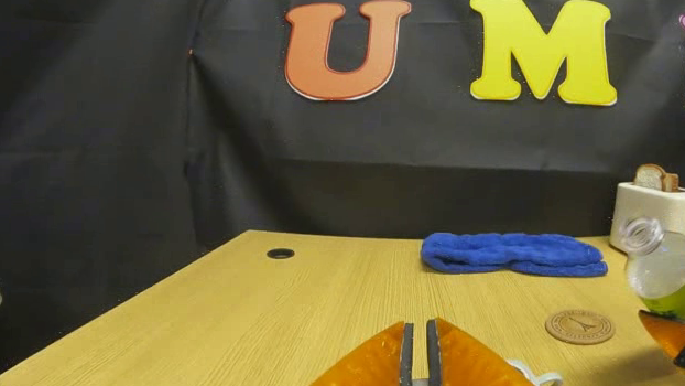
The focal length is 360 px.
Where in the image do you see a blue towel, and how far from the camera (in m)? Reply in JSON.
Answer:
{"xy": [513, 254], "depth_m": 0.534}

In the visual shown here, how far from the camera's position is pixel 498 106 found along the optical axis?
0.671 m

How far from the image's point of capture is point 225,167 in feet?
2.816

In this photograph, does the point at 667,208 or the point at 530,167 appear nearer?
the point at 667,208

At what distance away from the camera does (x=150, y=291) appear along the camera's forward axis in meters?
0.458

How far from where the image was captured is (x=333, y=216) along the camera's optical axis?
0.796 meters

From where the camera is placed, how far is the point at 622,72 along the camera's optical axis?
22.07 inches

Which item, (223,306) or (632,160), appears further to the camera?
(632,160)

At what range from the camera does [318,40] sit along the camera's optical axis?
2.557 ft

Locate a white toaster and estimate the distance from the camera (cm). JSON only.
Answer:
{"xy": [647, 207], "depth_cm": 46.1}

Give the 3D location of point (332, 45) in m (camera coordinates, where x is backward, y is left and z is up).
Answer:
(-0.772, 0.038, 0.393)

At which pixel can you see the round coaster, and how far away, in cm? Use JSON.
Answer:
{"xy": [580, 328], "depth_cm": 32.1}

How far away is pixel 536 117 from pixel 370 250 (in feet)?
1.547

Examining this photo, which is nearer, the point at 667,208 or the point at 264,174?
the point at 667,208

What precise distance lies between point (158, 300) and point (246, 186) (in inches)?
18.04

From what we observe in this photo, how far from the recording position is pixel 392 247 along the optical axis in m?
0.697

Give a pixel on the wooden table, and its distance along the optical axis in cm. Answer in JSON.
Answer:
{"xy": [229, 339], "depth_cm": 36.1}

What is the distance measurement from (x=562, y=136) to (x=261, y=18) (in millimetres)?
807

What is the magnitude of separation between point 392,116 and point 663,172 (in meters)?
0.582

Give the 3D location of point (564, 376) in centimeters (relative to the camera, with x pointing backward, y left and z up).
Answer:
(-24.7, -20.1, -20.9)

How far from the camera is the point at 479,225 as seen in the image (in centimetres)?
71.0
